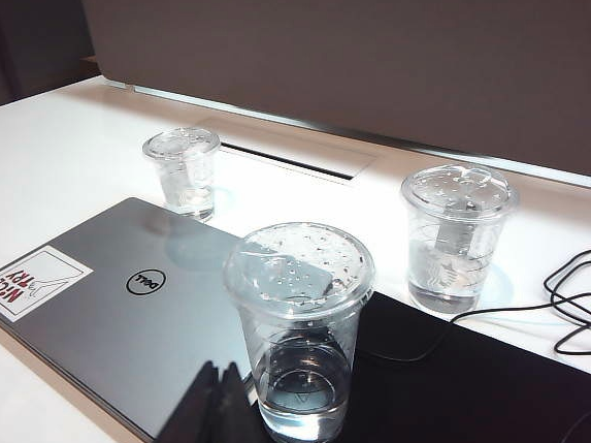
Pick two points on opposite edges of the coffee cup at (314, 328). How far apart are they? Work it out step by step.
True size: about 15.1 cm
Opposite edges: (286, 223), (341, 426)
Size in pixels = sqrt((341 - 286)^2 + (426 - 223)^2) = 210 px
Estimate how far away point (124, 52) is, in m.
1.118
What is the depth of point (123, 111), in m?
1.028
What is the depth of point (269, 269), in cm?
28.9
